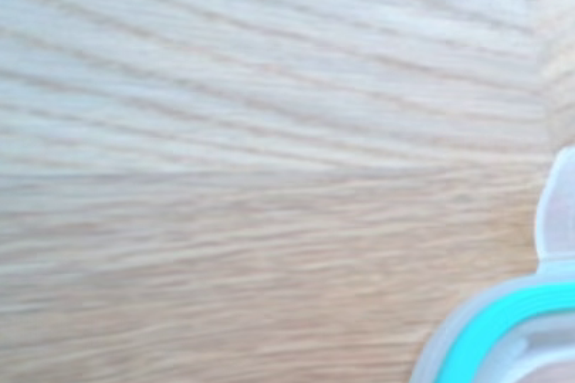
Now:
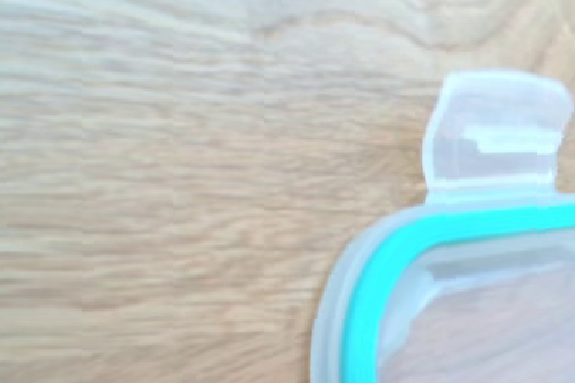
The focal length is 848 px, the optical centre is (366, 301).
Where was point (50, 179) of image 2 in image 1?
[431, 285]
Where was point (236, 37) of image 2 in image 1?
[544, 157]
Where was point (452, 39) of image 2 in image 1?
out of view
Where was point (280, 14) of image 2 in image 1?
out of view
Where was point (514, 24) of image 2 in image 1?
out of view
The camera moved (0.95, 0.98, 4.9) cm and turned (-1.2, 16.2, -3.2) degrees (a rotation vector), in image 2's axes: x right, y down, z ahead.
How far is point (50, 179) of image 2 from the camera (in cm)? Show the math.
Same point in image 1: (431, 285)
Lens distortion: small
Without the rotation = (431, 285) rotated by (1.2, -16.2, 3.2) degrees = (190, 264)
Shift in x = 190 - 50 = 140 px
Pixels from centre = 190 - 366 = -176 px
Depth = (focal length × move right - pixels from centre × move ahead) / shift = (848 × 0.95 - (-176) × 4.9) / 140 = (805.6 - (-862.4)) / 140 = 1668 / 140 = 11.9 cm
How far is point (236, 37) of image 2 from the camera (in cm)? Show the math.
Same point in image 1: (544, 157)
Lens distortion: small
Without the rotation = (544, 157) rotated by (1.2, -16.2, 3.2) degrees = (310, 145)
Shift in y = 145 - 37 = 108 px
Pixels from centre = 145 - 301 = -156 px
Depth = (focal length × move down - pixels from centre × move ahead) / shift = (848 × 0.98 - (-156) × 4.9) / 108 = (831.04 - (-764.4)) / 108 = 1595.44 / 108 = 14.8 cm
